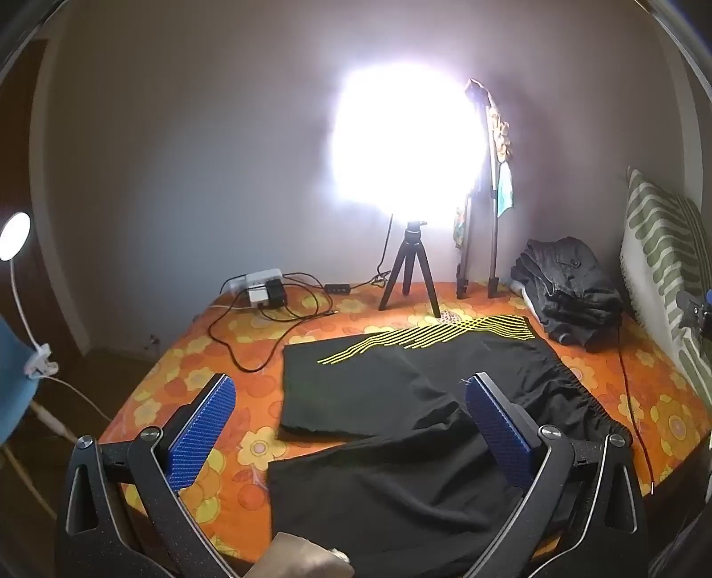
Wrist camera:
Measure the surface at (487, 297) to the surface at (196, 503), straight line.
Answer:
27.4 inches
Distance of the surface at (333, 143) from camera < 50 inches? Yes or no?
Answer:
yes
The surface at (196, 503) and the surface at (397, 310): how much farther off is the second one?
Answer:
14.7 inches
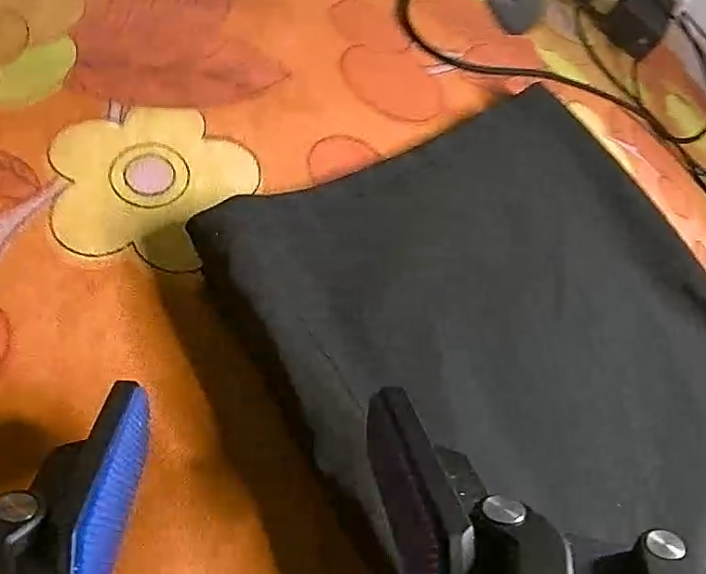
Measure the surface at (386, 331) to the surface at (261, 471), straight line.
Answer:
2.0 inches
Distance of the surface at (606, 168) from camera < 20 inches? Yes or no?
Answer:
yes
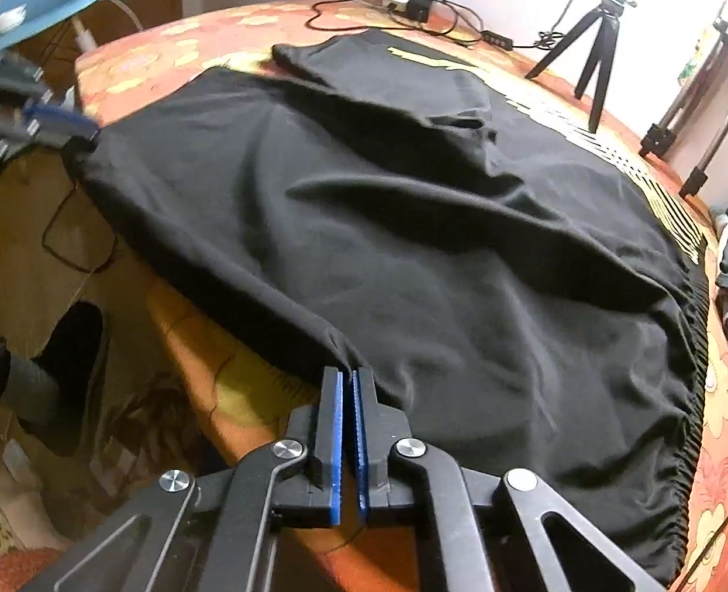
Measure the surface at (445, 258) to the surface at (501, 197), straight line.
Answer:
2.3 inches
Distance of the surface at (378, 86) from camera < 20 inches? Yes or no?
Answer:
yes
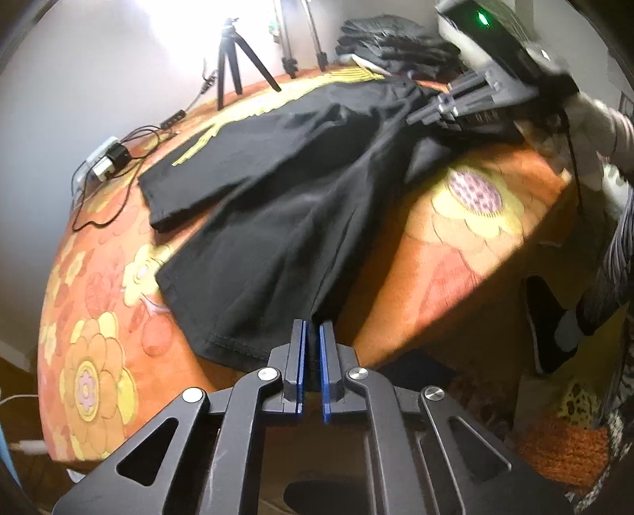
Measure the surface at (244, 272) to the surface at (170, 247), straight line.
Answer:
3.6 inches
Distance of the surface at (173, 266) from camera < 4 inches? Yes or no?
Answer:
no
